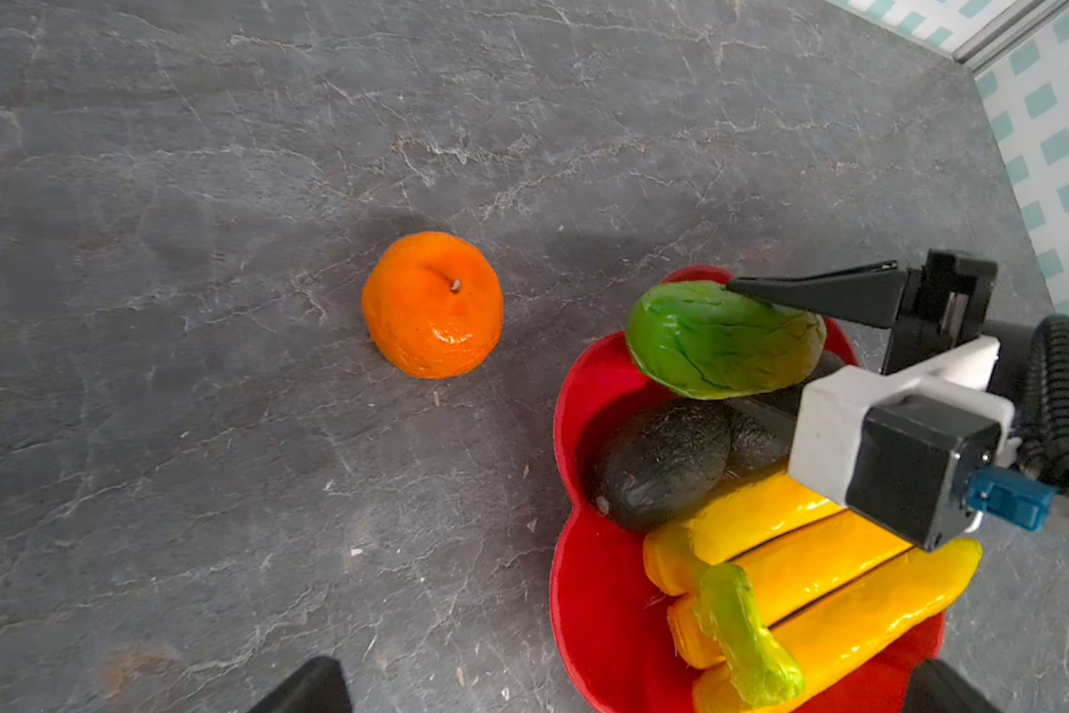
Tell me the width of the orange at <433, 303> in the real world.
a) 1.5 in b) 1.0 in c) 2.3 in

c

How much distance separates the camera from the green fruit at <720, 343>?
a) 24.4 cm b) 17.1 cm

a

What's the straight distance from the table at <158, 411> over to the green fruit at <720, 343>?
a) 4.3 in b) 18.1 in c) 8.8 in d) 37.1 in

c

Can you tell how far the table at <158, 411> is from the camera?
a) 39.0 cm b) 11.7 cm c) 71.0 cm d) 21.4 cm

d

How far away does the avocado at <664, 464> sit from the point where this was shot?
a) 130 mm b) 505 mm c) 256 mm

c

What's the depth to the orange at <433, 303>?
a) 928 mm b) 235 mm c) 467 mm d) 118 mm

b

